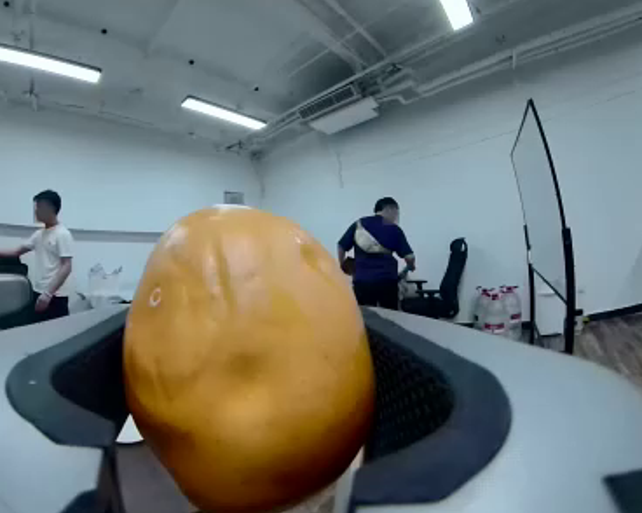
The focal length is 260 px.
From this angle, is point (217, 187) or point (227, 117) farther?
point (217, 187)

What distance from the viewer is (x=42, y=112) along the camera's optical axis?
2056 mm

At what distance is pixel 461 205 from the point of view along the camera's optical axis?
3536 millimetres

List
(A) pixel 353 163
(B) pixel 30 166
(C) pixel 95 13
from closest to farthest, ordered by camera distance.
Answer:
(C) pixel 95 13 < (B) pixel 30 166 < (A) pixel 353 163

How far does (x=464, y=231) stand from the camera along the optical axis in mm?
3560

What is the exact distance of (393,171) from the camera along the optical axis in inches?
156.79

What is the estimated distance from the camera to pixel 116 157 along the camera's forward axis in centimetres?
310.9

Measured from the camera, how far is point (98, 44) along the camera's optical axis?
66.29 inches

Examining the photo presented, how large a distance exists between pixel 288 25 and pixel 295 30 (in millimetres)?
136

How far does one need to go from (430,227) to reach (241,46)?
11.580 ft

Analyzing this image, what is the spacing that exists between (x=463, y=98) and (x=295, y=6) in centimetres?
262.0

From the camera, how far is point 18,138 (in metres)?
1.859

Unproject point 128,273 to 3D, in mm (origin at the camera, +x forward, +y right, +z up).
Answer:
(3458, -2881, -418)

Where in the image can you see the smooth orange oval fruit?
(248, 356)

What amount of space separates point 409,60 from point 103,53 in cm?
406.1

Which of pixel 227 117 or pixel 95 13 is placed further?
pixel 227 117

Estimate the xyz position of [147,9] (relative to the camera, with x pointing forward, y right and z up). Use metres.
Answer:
(1.530, -1.670, 2.479)

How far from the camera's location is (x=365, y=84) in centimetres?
333.4
